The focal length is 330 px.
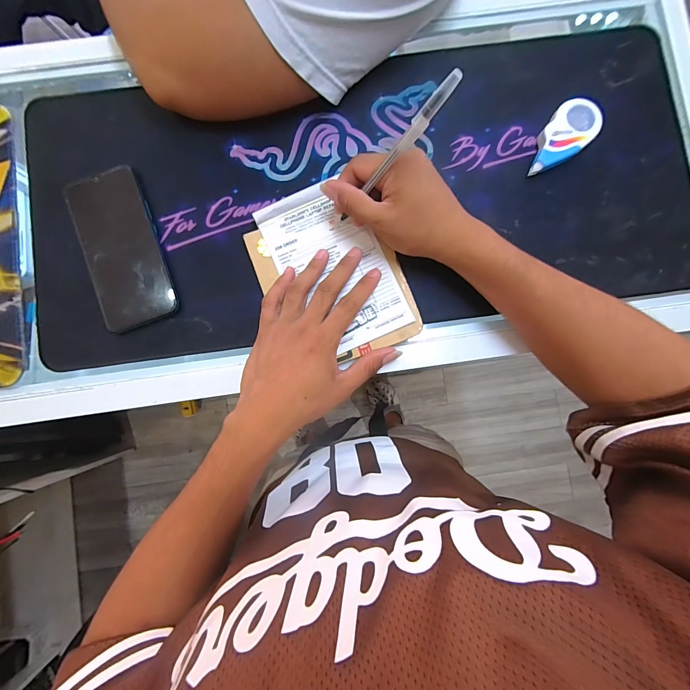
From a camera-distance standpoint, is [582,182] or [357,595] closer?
[357,595]

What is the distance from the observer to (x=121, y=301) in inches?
13.06

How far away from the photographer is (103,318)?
1.084ft

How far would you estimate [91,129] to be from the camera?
34.5 cm

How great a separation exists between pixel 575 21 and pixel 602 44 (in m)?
0.08

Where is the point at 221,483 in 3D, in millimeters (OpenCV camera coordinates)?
(-106, 120, 286)

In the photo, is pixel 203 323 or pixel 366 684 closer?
pixel 366 684

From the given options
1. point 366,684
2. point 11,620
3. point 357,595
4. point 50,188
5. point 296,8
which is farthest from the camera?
point 11,620

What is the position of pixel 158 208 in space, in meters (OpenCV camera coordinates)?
(-0.194, -0.142, 0.345)

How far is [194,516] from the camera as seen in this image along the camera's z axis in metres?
0.28

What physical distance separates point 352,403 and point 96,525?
1148 mm

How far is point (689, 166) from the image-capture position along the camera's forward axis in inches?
13.81

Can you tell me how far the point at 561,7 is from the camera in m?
0.38

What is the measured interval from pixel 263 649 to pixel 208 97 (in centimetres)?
42.6

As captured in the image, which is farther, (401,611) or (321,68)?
(321,68)

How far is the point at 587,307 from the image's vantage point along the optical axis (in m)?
0.27

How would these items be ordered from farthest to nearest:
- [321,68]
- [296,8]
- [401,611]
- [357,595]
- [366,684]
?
[321,68] > [296,8] > [357,595] > [401,611] > [366,684]

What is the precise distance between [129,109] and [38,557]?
1628 mm

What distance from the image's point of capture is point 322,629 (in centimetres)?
17.5

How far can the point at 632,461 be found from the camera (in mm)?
245

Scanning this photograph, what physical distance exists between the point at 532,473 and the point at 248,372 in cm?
143.4

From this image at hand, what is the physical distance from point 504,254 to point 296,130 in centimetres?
25.1

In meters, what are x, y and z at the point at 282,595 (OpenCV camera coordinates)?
(-0.038, 0.151, 0.200)
